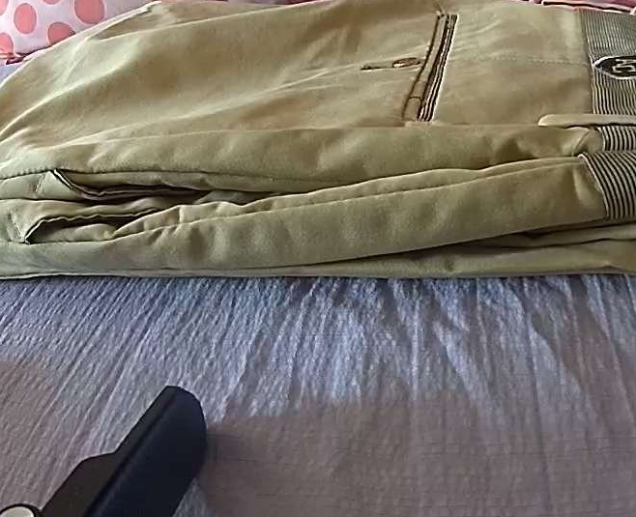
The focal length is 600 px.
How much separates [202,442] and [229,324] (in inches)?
1.51

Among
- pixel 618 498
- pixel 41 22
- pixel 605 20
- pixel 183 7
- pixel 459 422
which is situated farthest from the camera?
pixel 41 22

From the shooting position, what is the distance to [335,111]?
191 mm

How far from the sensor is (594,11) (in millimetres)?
243

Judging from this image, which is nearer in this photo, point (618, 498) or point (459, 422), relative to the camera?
point (618, 498)

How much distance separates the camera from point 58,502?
8.0 cm

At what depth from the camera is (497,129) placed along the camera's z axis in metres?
0.149

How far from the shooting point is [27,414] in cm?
13.0

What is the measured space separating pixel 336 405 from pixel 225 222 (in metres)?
0.050

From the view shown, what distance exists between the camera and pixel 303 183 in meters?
0.149

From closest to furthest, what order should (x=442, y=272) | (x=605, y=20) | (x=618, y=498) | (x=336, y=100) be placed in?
(x=618, y=498) → (x=442, y=272) → (x=336, y=100) → (x=605, y=20)

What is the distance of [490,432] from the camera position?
11.0 cm

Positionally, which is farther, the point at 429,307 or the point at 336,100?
the point at 336,100

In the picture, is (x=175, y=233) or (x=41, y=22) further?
(x=41, y=22)

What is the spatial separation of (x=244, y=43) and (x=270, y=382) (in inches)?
7.11

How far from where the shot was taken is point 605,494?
0.093m

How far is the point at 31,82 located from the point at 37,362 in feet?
0.610

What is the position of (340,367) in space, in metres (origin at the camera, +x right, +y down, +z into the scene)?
(0.005, 0.024, 0.131)

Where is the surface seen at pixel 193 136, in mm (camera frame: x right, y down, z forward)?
(-35, -32, 158)

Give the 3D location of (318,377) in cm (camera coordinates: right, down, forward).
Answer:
(0.0, 2.6, 12.9)

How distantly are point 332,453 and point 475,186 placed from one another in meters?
0.067

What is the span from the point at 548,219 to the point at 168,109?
15.9cm

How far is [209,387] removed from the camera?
0.431 ft
